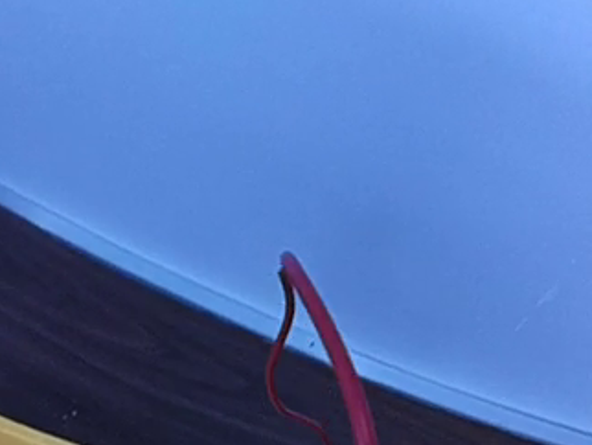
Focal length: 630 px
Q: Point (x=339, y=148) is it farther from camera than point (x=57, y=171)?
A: No
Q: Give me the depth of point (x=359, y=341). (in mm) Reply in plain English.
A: The distance between the lens and point (x=359, y=341) is 553 millimetres.
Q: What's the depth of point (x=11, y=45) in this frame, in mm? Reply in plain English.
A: Looking through the camera, point (x=11, y=45) is about 488 millimetres away.
